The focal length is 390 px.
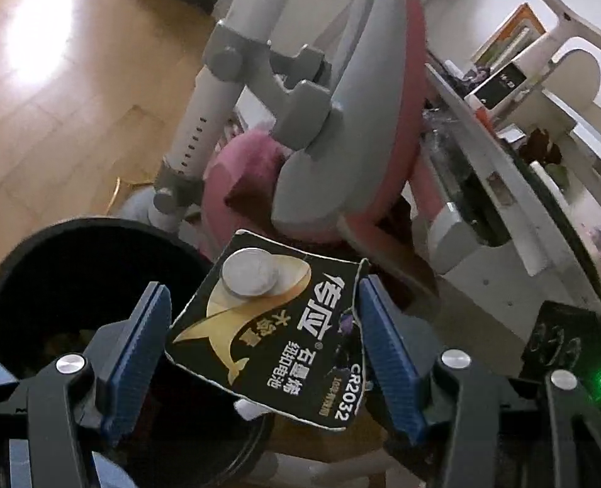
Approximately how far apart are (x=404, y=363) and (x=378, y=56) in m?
0.457

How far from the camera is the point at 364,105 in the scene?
1.543ft

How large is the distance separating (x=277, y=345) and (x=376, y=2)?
50.3 centimetres

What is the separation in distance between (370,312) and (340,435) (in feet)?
3.404

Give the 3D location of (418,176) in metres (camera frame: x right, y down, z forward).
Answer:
(0.140, -0.076, 0.434)

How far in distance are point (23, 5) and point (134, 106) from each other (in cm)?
66.8

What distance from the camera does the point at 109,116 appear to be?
41.52 inches

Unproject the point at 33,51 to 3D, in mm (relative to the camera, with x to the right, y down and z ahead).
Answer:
(-869, -605, 925)

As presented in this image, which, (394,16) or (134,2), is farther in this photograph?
(134,2)

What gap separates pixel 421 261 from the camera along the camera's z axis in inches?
20.57

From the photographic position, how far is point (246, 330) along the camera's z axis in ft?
0.360

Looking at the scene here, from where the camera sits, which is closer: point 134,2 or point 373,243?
point 373,243

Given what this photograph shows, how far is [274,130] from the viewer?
519 mm

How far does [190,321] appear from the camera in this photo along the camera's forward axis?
4.44 inches

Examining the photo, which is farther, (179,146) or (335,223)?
(179,146)

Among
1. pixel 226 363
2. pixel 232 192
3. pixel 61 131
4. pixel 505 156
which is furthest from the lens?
pixel 61 131

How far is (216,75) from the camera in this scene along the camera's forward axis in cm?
51.9

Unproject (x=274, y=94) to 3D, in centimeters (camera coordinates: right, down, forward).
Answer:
(-3.5, -21.1, 51.6)

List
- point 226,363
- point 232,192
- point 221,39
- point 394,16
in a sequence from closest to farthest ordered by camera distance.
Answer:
1. point 226,363
2. point 394,16
3. point 221,39
4. point 232,192

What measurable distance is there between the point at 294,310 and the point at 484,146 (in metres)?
0.309

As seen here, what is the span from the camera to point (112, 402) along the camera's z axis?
67 mm

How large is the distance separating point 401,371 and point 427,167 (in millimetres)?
373

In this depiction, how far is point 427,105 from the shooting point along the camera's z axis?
1.540ft
